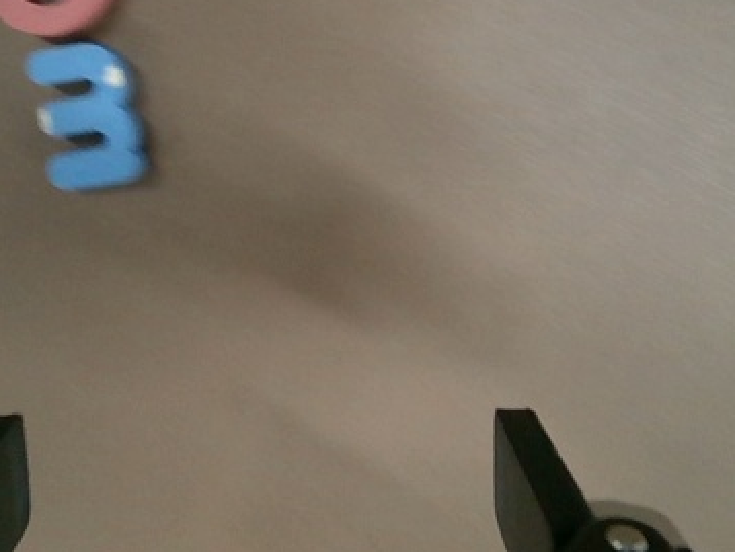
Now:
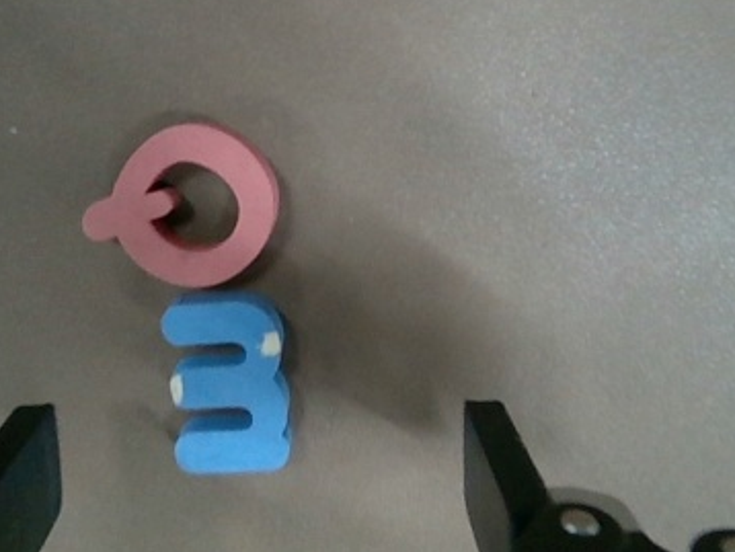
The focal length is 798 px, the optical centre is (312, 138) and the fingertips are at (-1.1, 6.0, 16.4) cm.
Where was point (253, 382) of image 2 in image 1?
[104, 109]
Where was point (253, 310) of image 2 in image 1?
[98, 50]
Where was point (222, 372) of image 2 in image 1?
[79, 103]
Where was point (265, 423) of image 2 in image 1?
[118, 143]
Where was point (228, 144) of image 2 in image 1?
out of view
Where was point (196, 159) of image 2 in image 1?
out of view
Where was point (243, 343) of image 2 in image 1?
[93, 78]
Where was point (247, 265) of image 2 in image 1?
[91, 15]
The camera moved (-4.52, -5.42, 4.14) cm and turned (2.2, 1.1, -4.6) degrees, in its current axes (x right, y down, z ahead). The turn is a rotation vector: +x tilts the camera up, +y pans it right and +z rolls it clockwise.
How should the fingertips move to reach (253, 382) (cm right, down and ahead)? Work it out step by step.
In image 1: (104, 109)
Lens distortion: small
Without the rotation = (104, 109) rotated by (-2.2, -1.1, 4.6) degrees = (90, 122)
Disparity in y = 122 - 382 = -260 px
Pixels from centre = 122 - 138 = -16 px
Depth = (focal length · move down - pixels from centre · move ahead) / disparity = (798 · (-5.42) - (-16) · 4.14) / (-260) = (-4325.16 - (-66.24)) / (-260) = -4258.92 / (-260) = 16.4 cm
Right of the camera = (x - centre x) · depth / focal length = (253 - 312) · 16.4 / 798 = -1.2 cm
Down from the camera = (y - centre y) · depth / focal length = (382 - 138) · 16.4 / 798 = 5.0 cm
From the fingertips = (right, down, depth) - fingertips = (-1.2, 5.0, 16.4) - (-1.1, 6.0, 16.4) = (-0.1, -1.0, 0.0) cm
Between the fingers? yes
